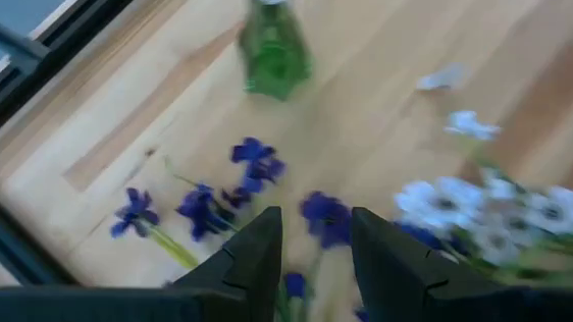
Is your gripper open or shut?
Open
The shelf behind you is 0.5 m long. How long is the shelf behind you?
The shelf behind you is 0.5 m long.
Along the viewing direction, how far away is the surface at [292, 127]? Roughly is fine. Answer in a sentence.
Along the camera's viewing axis, the surface at [292, 127] is 11 inches out.
How far back from the lens is the green vase at [271, 56]? Roughly is fine. Answer in a sentence.
The scene depth at the green vase at [271, 56] is 11 inches.
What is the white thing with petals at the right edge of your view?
It is a white flower.
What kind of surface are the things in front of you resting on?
A light wooden surface
